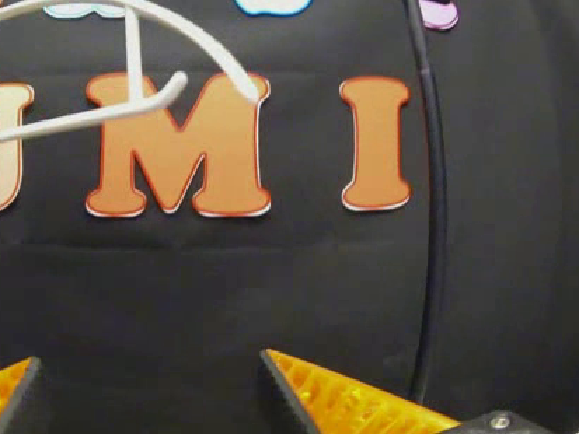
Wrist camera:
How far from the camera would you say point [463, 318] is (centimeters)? 112.4 centimeters
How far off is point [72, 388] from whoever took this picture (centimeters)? 90.0 centimeters
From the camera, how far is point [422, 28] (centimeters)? 45.4 centimeters
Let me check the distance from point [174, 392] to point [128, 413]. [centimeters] 13.3 centimeters
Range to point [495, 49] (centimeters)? 114.6 centimeters
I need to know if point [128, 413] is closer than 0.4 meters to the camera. nope
